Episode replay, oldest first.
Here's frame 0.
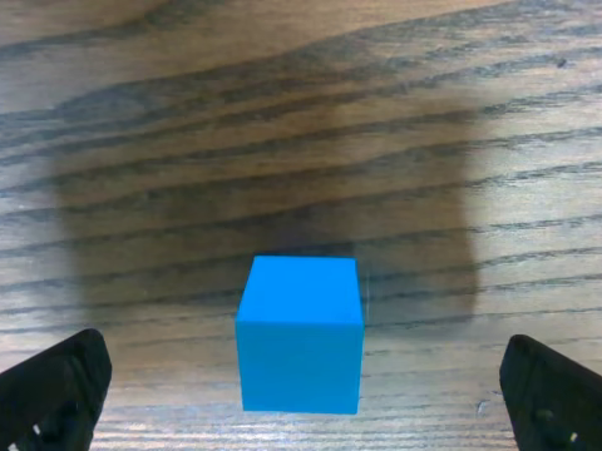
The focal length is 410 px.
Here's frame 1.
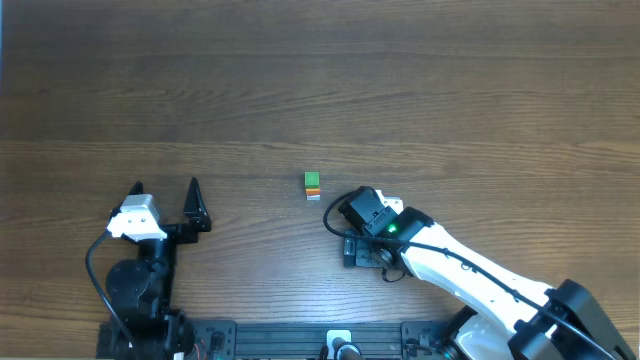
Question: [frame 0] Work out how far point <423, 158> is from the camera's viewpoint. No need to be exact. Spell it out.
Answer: four inches

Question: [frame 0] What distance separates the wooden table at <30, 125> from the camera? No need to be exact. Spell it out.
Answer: four inches

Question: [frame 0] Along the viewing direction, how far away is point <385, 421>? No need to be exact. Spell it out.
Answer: five inches

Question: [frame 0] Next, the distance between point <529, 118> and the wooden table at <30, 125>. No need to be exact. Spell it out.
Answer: four inches

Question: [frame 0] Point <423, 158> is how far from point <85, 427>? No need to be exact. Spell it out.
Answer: four inches

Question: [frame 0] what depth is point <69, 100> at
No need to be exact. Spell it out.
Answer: four inches

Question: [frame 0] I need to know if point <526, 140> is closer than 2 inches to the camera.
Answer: no

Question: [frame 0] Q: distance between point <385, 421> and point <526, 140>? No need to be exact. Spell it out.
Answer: four inches

